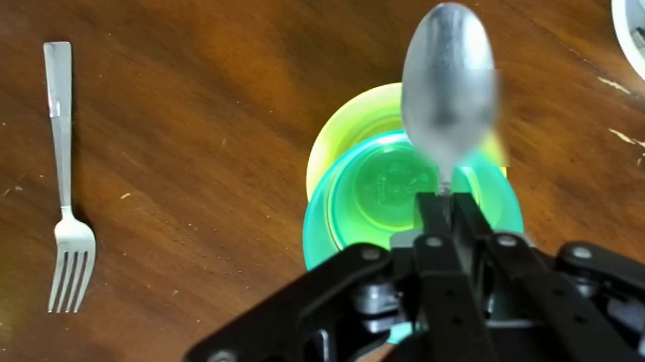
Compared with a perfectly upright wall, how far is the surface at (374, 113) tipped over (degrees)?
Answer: 56
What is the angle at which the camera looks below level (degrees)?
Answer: 81
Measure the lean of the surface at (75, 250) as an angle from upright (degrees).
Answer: 86
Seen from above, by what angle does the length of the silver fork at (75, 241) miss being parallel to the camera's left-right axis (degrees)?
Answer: 87
